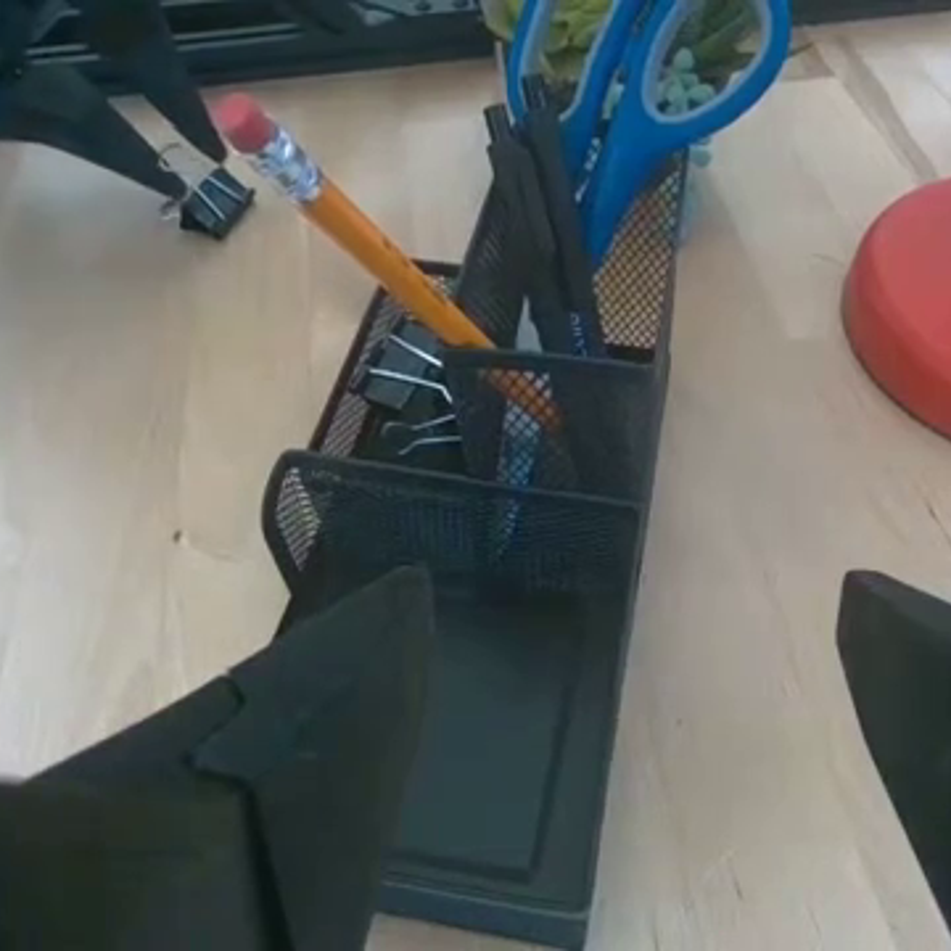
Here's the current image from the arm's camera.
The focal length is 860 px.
Tell me whether the jaws would still fall short of the scissors once pushed 30 centimeters along their axis. (yes/no)

no

to point at the scissors how must the gripper move in left right and up down

Shift it 1.3 centimeters to the right and 6.1 centimeters up.

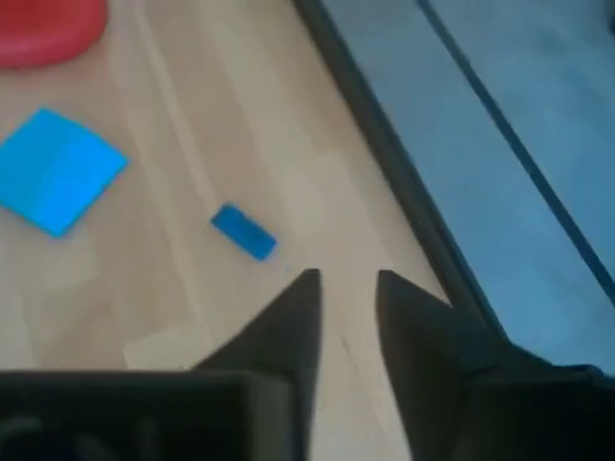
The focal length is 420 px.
Tell me whether the jaws would still fall short of the small blue eraser located at column 238, row 228 once pushed 10 centimeters along their axis. (yes/no)

yes

